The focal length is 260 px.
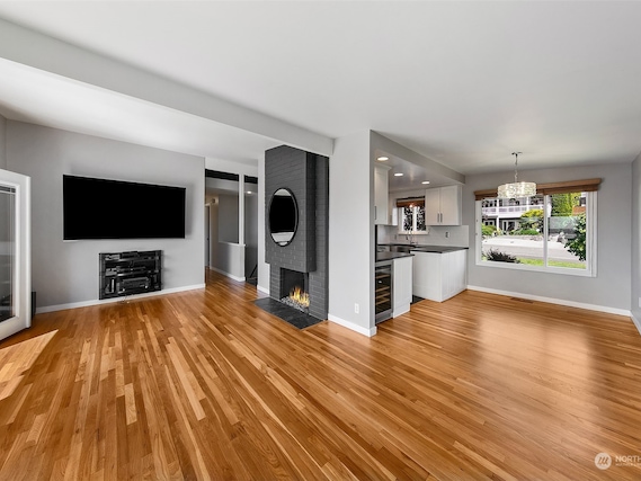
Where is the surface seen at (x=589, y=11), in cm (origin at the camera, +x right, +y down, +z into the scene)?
(140, -119, 136)

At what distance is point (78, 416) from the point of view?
172 centimetres

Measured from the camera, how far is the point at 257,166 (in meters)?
5.57

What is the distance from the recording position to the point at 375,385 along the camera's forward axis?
2148mm

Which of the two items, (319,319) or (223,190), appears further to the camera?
(223,190)

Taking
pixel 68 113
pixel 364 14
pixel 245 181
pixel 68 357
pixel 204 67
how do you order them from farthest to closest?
1. pixel 245 181
2. pixel 68 113
3. pixel 68 357
4. pixel 204 67
5. pixel 364 14

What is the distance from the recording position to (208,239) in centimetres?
811

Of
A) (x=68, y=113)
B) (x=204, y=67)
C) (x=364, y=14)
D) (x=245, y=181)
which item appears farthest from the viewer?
(x=245, y=181)

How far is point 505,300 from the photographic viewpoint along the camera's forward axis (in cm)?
484

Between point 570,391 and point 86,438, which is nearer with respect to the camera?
point 86,438

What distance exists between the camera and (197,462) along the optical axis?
1402mm

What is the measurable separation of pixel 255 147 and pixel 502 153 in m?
3.84

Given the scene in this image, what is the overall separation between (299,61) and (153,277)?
4.41 metres

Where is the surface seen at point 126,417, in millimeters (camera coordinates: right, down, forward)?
(-1300, 1185, 1710)

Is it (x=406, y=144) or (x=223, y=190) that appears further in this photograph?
(x=223, y=190)

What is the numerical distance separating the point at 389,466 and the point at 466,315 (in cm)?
312

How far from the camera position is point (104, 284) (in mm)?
4136

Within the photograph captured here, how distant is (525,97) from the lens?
7.40ft

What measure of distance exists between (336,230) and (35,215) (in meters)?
4.28

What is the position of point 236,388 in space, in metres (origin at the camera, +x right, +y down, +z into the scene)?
(-0.68, 1.18, 2.05)

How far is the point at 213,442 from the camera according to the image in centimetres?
154

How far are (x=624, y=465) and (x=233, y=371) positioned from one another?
103 inches

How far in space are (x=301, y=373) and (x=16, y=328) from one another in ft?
11.4
